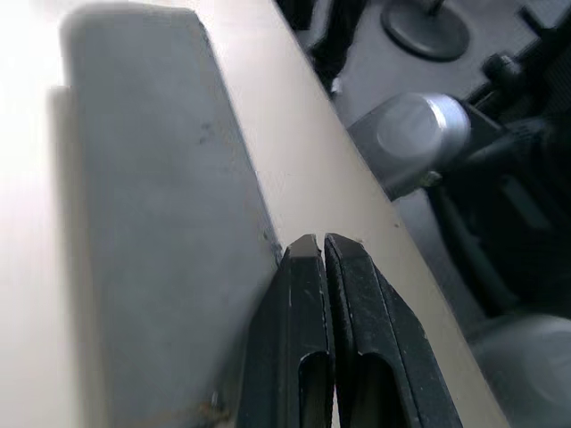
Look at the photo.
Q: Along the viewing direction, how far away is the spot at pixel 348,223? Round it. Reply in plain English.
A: The spot at pixel 348,223 has a depth from the camera of 16 centimetres.
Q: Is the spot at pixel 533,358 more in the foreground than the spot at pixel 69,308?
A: nope
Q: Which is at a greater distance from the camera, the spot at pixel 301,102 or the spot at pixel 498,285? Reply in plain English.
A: Of the spot at pixel 301,102 and the spot at pixel 498,285, the more distant from the viewpoint is the spot at pixel 498,285.
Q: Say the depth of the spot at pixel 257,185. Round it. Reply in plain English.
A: In camera coordinates, the spot at pixel 257,185 has a depth of 11 centimetres.
